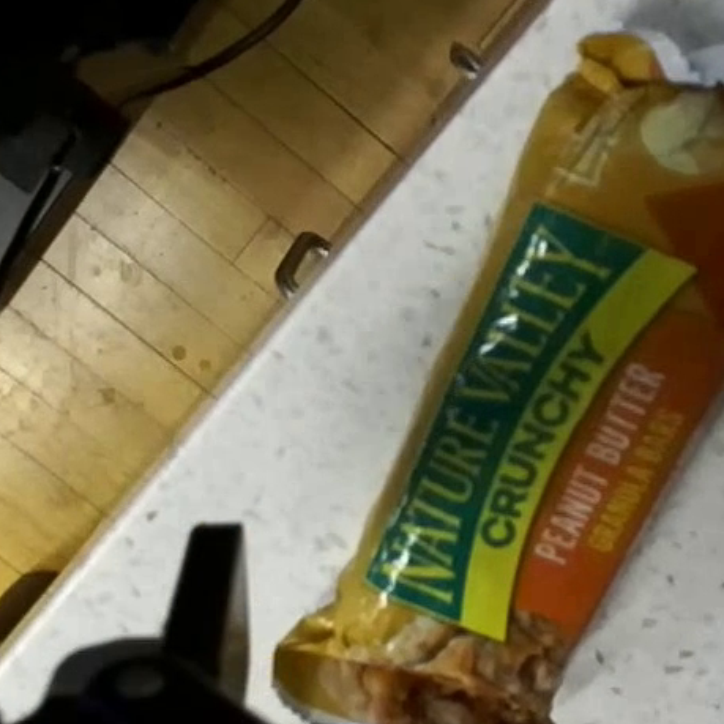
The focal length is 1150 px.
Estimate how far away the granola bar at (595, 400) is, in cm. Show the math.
True span: about 4.0 cm
Opposite edges: (454, 329), (689, 448)
Apparent span = sqrt((689 - 454)^2 + (448 - 329)^2) = 263 px
Distance from the camera = focal length * true span / apparent span = 1150 * 4.0 / 263 = 17.5 cm
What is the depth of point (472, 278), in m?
0.19
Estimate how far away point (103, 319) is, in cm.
112.4
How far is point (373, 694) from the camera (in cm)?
19.8
